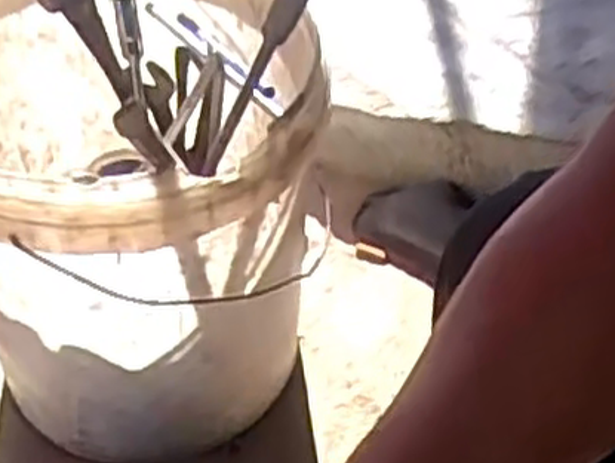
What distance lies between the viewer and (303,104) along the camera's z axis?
26.63 inches

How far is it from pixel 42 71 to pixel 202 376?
11.82 inches

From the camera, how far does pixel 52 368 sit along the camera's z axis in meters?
0.796

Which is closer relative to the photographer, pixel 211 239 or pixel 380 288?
pixel 211 239

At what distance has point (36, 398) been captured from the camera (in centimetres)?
86.2

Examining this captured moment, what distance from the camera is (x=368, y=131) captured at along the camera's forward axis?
1.036 m

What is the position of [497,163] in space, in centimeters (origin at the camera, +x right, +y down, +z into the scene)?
(19.1, -6.8, 103.0)

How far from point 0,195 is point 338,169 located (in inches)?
18.10

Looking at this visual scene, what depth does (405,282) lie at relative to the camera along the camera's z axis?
1.017m

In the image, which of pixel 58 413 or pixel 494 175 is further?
pixel 494 175

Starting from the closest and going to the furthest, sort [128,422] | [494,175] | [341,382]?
[128,422]
[341,382]
[494,175]

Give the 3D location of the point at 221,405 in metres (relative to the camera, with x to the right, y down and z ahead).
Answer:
(-0.069, 0.141, 0.860)

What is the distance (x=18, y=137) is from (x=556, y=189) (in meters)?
0.641

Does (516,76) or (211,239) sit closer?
(211,239)

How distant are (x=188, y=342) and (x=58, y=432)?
203 millimetres

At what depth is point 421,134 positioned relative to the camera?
3.396 feet

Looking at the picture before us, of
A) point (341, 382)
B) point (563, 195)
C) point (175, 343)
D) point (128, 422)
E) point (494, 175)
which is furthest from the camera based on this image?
point (494, 175)

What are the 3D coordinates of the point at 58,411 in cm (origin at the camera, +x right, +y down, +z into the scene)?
(-19.7, 14.2, 84.9)

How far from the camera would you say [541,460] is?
357 mm

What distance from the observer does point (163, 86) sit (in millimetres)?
827

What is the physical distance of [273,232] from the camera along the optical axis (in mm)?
737

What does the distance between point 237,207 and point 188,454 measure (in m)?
0.324

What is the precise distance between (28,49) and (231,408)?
1.128ft
